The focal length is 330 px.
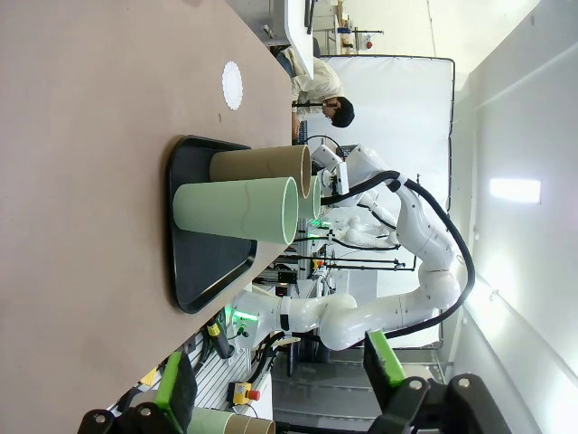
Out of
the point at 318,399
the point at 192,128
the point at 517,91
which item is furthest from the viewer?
the point at 318,399

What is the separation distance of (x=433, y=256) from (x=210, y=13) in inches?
29.86

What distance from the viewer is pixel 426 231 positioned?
2.558 ft

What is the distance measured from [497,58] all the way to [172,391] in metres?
3.97

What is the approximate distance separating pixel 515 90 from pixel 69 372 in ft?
11.81

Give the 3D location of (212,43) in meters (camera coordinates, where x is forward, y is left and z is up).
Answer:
(0.487, 0.119, 0.303)

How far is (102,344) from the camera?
11.45 inches

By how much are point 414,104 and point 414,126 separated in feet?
0.76

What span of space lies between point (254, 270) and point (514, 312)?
9.339 ft

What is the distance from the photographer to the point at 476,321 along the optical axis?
3.18 m

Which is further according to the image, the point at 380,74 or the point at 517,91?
the point at 380,74

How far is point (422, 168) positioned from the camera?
3.17m

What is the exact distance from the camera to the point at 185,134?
44.4 centimetres

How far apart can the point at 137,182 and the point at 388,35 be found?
177.95 inches

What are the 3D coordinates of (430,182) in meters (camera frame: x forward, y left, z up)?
(3.188, -1.542, 0.437)

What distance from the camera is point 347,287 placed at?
8.337 feet

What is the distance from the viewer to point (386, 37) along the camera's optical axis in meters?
3.79

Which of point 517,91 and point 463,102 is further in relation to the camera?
point 463,102

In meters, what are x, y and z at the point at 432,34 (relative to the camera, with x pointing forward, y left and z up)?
(3.596, -2.010, 2.548)

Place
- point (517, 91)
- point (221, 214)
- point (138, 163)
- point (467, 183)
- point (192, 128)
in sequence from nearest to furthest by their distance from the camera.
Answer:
point (138, 163), point (221, 214), point (192, 128), point (517, 91), point (467, 183)

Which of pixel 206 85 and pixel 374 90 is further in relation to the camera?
pixel 374 90

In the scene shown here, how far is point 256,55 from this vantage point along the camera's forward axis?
704 millimetres

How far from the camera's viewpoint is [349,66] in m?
3.10
